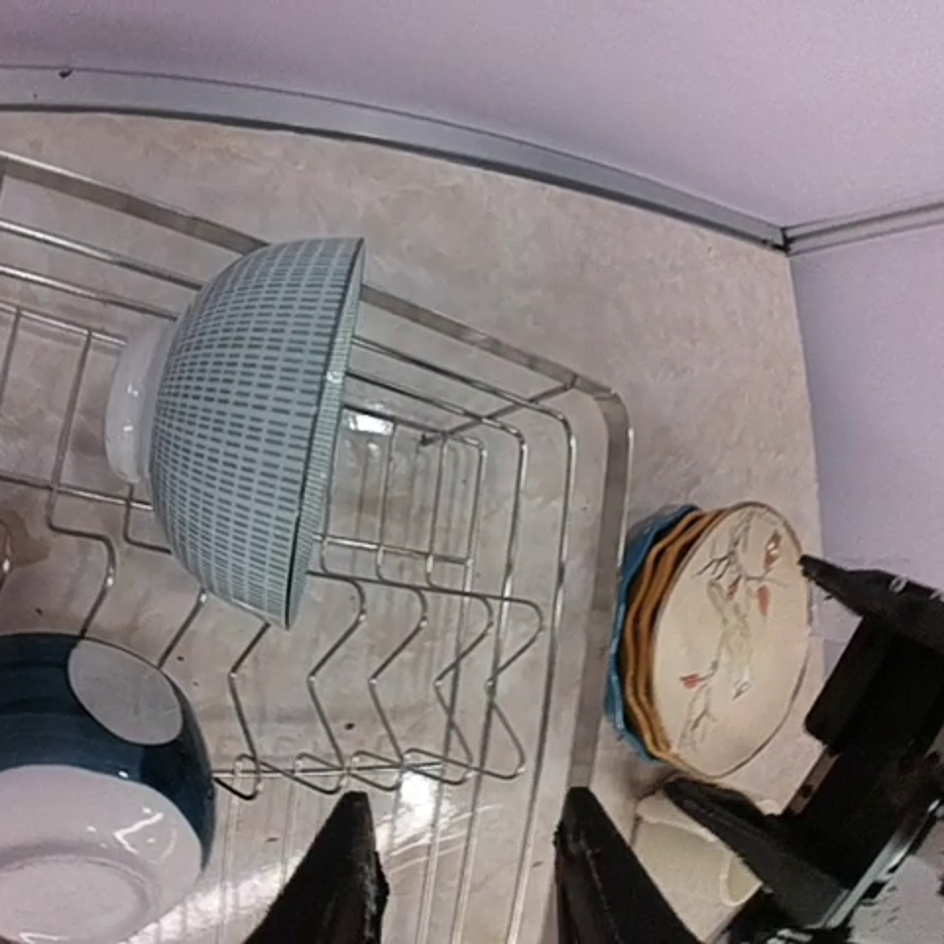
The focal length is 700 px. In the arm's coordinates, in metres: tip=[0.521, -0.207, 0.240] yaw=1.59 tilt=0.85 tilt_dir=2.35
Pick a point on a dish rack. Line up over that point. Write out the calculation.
Dish rack: pixel (429, 683)
Spot straight below the gripper: (122, 636)
Gap right in the image ≈ 0.165 m
Gap up in the image ≈ -0.038 m
Image right, in the arm's axes = (cos(yaw), sin(yaw)) = (cos(1.59), sin(1.59)) = (-0.019, 1.000)
Image up, in the arm's axes = (-sin(yaw), cos(yaw)) = (-1.000, -0.019)
Move = gap right * image right + gap up * image up = 0.165 * (-0.019, 1.000) + (-0.038) * (-1.000, -0.019) = (0.035, 0.166) m
New position = tip + move = (0.521, -0.207) + (0.035, 0.166) = (0.556, -0.041) m
Length of the move = sqrt(0.035^2 + 0.166^2) = 0.170 m
Lined up before the move (within 0.02 m)? 0.170 >= 0.02, so no
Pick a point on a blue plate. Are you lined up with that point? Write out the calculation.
Blue plate: pixel (644, 535)
Spot straight below the gripper: (122, 636)
Gap right in the image ≈ 0.334 m
Gap up in the image ≈ 0.040 m
Image right, in the arm's axes = (cos(yaw), sin(yaw)) = (cos(1.59), sin(1.59)) = (-0.019, 1.000)
Image up, in the arm's axes = (-sin(yaw), cos(yaw)) = (-1.000, -0.019)
Move = gap right * image right + gap up * image up = 0.334 * (-0.019, 1.000) + 0.040 * (-1.000, -0.019) = (-0.046, 0.333) m
New position = tip + move = (0.521, -0.207) + (-0.046, 0.333) = (0.475, 0.126) m
Length of the move = sqrt((-0.046)^2 + 0.333^2) = 0.336 m
Lined up (within 0.02 m)? 0.336 >= 0.02, so no
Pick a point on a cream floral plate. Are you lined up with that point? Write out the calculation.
Cream floral plate: pixel (732, 624)
Spot straight below the gripper: (122, 636)
Gap right in the image ≈ 0.399 m
Gap up in the image ≈ -0.029 m
Image right, in the arm's axes = (cos(yaw), sin(yaw)) = (cos(1.59), sin(1.59)) = (-0.019, 1.000)
Image up, in the arm's axes = (-sin(yaw), cos(yaw)) = (-1.000, -0.019)
Move = gap right * image right + gap up * image up = 0.399 * (-0.019, 1.000) + (-0.029) * (-1.000, -0.019) = (0.021, 0.400) m
New position = tip + move = (0.521, -0.207) + (0.021, 0.400) = (0.542, 0.193) m
Length of the move = sqrt(0.021^2 + 0.400^2) = 0.401 m
Lined up (within 0.02 m)? 0.401 >= 0.02, so no
